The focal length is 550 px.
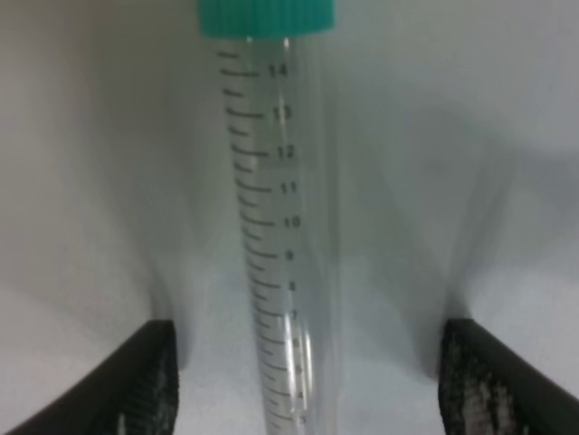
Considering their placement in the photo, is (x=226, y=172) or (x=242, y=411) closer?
(x=226, y=172)

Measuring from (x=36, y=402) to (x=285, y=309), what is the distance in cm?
6.5

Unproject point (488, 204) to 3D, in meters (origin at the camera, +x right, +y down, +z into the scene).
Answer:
(0.039, -0.003, 0.110)

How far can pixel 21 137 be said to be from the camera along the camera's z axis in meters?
0.11

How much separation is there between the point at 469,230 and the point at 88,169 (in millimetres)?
77

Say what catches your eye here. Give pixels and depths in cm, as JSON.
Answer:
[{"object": "test tube", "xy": [281, 227], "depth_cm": 11.3}]

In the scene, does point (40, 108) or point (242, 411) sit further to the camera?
point (242, 411)

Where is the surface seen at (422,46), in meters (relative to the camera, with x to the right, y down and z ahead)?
(0.023, -0.031, 0.099)

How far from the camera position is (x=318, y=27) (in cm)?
9.4

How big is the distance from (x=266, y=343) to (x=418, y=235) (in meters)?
0.04

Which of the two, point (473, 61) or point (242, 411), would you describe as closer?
point (473, 61)

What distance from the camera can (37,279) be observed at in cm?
11.9

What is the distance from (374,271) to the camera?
11.7 centimetres

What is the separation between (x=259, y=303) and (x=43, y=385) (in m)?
0.06

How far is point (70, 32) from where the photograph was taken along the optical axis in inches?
3.88

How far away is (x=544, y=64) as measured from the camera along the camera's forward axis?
0.10 metres

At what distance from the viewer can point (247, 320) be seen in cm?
12.2

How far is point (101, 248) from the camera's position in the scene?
116mm
